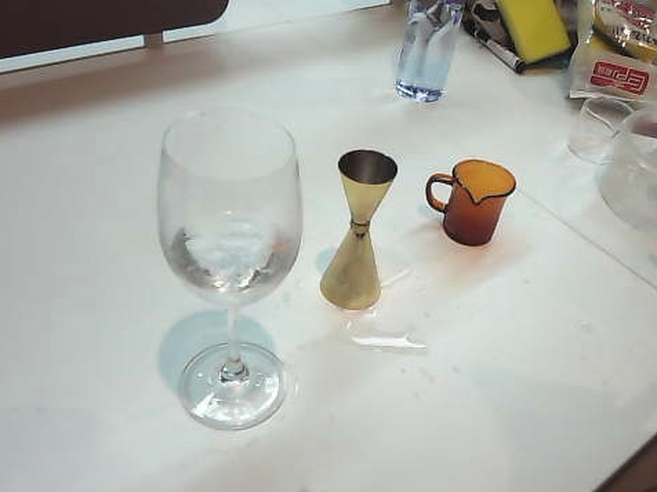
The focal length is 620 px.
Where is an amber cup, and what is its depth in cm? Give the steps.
Position in the image: (481, 185)
Edges: (447, 233), (483, 160)
Apparent span = sqrt((483 - 447)^2 + (233 - 160)^2) = 81 px
Actual span: about 7.6 cm
Distance from the camera = focal length * actual span / apparent span = 620 * 7.6 / 81 = 58.2 cm
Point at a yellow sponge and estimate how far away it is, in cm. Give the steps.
Position in the image: (527, 7)
Edges: (510, 31), (557, 10)
Apparent span = sqrt((557 - 510)^2 + (31 - 10)^2) = 51 px
Actual span: about 7.1 cm
Distance from the camera = focal length * actual span / apparent span = 620 * 7.1 / 51 = 86.3 cm
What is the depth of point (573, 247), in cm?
61.2
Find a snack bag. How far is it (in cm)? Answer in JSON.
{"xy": [619, 58], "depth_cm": 78.8}
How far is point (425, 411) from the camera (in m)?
0.452
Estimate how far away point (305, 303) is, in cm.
51.0
